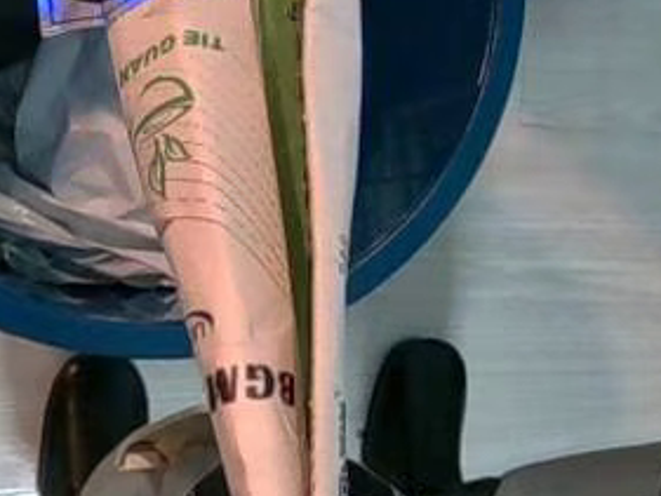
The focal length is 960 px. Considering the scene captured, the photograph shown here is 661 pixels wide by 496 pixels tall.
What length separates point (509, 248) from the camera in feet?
2.35

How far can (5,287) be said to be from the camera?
1.128 feet

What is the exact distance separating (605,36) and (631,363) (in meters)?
0.24

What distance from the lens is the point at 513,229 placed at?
717 millimetres

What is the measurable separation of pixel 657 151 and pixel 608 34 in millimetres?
96

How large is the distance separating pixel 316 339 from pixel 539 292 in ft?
2.15

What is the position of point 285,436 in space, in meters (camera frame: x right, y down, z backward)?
(-0.004, 0.016, -0.082)

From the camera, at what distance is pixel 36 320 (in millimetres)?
346

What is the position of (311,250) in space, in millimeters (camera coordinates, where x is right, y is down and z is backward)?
(-2, 0, -89)

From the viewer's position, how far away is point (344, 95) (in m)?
0.10

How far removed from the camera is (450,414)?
67.1cm

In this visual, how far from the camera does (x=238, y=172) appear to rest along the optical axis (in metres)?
0.09

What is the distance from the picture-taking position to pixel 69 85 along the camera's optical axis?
46.8 cm

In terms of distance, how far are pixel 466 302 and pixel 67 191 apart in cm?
32.7

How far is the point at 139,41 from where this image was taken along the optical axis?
0.10m

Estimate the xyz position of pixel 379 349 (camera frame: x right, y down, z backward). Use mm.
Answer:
(33, 72, -683)

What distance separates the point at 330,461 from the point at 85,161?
41.6 cm
